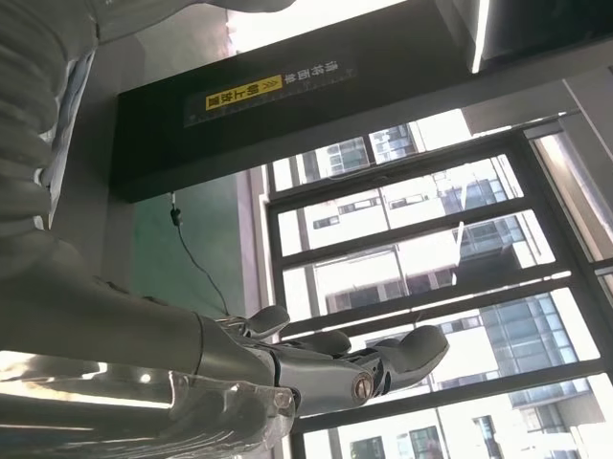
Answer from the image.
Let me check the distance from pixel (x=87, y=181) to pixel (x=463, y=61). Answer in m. roughly 0.411 metres
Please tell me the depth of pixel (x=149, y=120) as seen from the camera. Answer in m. roughly 0.515 metres
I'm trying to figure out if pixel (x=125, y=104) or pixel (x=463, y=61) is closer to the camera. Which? pixel (x=463, y=61)
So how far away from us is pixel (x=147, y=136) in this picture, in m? roughly 0.505 metres
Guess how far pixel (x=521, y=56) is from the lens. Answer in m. roughly 0.392 metres
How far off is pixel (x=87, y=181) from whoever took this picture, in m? roughly 0.450 metres
